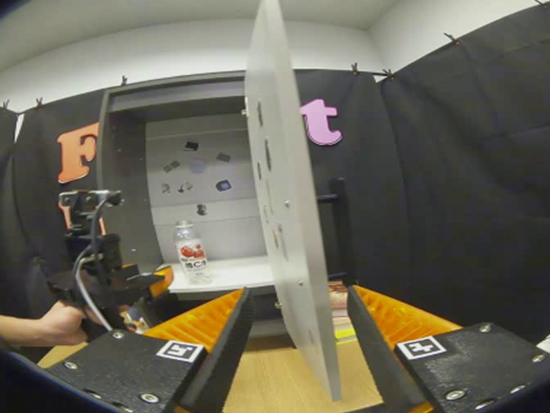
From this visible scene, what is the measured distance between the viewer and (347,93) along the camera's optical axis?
0.967 meters

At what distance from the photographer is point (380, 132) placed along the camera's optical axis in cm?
97.9

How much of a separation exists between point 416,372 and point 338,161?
100.6cm

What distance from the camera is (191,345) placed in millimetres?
70

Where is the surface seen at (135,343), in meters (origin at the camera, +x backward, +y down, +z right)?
(-0.064, 0.050, -0.046)

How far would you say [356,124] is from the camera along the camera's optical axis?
97.3cm

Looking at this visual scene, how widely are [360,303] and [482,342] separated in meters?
0.063

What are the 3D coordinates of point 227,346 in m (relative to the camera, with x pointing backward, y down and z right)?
(-0.081, 0.057, -0.018)

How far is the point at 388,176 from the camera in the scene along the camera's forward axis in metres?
0.998

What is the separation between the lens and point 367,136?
0.974 meters

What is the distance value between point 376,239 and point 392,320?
39.33 inches

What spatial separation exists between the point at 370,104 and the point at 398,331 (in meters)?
1.093

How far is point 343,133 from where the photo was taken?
985mm

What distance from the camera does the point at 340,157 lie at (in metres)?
0.997

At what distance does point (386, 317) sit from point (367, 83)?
3.732 feet

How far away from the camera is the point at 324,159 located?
999 millimetres

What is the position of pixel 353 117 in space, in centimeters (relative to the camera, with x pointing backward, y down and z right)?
(-97.1, -41.0, 32.0)
